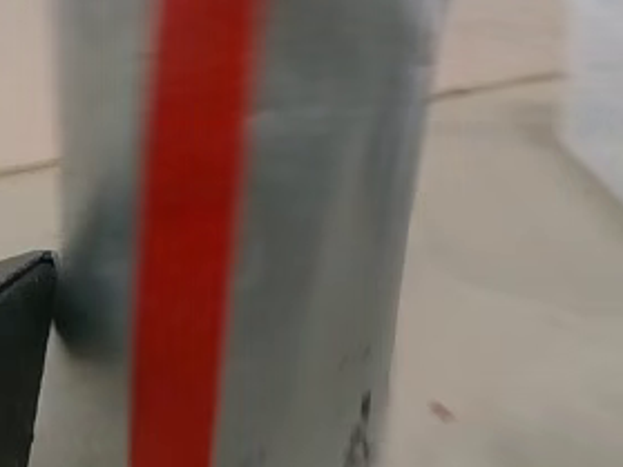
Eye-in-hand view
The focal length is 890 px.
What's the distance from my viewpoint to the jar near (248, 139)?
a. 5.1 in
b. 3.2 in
b.
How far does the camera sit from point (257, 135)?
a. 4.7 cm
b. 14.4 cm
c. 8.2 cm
c.
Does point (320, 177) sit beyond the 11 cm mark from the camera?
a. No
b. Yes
a.
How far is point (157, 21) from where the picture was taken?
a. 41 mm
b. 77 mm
b.
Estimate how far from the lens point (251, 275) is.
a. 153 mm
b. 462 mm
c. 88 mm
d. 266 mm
c.
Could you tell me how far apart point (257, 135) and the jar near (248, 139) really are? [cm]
0.1 cm
